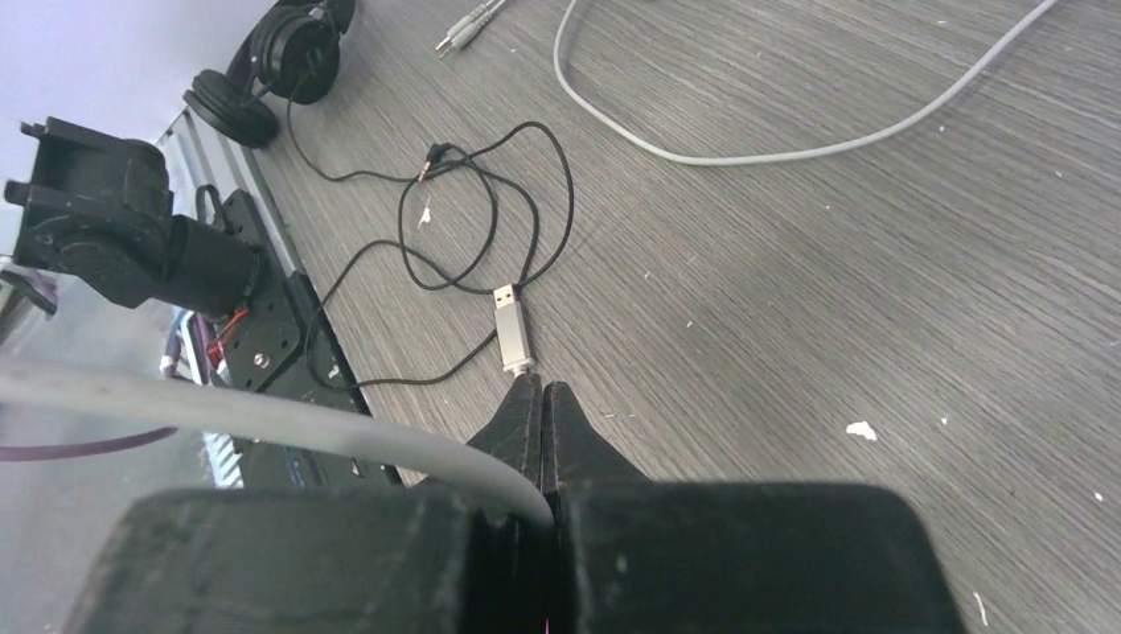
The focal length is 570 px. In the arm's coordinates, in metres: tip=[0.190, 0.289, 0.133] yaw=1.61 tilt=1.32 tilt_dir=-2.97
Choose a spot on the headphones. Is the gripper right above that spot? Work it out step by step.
Headphones: at (286, 60)
Spot straight below the gripper: (677, 465)
Gap right in the image ≈ -0.255 m
Gap up in the image ≈ 0.316 m
Image right, in the arm's axes = (cos(yaw), sin(yaw)) = (cos(1.61), sin(1.61)) = (-0.039, 0.999)
Image up, in the arm's axes = (-sin(yaw), cos(yaw)) = (-0.999, -0.039)
Move = gap right * image right + gap up * image up = -0.255 * (-0.039, 0.999) + 0.316 * (-0.999, -0.039) = (-0.306, -0.267) m
New position = tip + move = (0.190, 0.289) + (-0.306, -0.267) = (-0.116, 0.022) m
Distance to move = sqrt((-0.306)^2 + (-0.267)^2) = 0.406 m
Lined up (within 0.02 m)? 0.406 >= 0.02, so no
